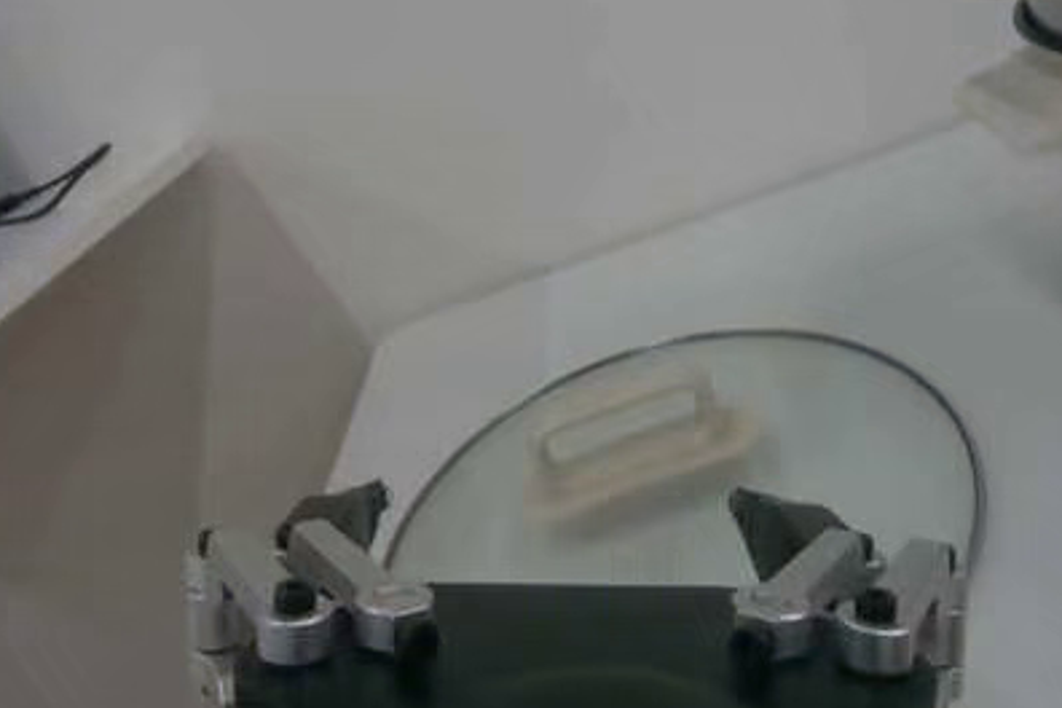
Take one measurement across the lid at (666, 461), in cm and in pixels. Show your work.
True span ~ 26.7 cm
Opposite edges: (439, 472), (972, 448)
Span in pixels = sqrt((972 - 439)**2 + (472 - 448)**2) = 534 px
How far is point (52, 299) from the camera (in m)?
0.71
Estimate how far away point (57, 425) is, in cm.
75.7
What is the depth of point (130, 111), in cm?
65.8
